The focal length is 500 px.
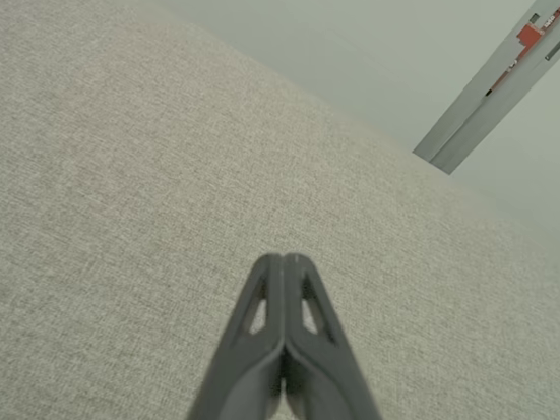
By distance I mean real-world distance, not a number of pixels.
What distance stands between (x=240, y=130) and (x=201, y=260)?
12.3cm

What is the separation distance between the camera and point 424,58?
0.722m

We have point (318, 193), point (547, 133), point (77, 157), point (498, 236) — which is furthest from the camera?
point (547, 133)

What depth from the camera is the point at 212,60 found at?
0.396m

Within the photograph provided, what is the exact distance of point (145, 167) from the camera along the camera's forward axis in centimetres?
25.5

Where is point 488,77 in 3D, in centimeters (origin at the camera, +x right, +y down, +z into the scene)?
(29.7, -18.8, 72.4)

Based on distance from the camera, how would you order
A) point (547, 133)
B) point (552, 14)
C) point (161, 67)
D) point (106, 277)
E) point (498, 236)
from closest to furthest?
1. point (106, 277)
2. point (161, 67)
3. point (498, 236)
4. point (552, 14)
5. point (547, 133)

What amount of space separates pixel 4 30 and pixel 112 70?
6.4 centimetres

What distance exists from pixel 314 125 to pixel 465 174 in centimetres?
49.5

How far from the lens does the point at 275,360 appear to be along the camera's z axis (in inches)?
2.99

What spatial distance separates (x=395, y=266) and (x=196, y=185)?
126mm

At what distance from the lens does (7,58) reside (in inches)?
10.70

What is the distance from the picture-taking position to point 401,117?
2.535 feet

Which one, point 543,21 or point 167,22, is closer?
point 167,22

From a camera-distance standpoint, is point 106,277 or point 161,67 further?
point 161,67

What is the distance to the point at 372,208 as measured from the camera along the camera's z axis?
331mm

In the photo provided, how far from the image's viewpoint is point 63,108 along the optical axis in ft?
0.852

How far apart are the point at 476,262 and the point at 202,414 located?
1.055 ft

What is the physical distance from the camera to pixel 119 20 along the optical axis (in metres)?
0.372

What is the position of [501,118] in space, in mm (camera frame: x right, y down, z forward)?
(329, -136, 753)

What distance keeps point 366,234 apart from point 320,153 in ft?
0.263

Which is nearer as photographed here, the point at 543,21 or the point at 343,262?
the point at 343,262

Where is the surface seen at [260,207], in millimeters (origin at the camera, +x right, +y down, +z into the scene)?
(-10, -1, 274)
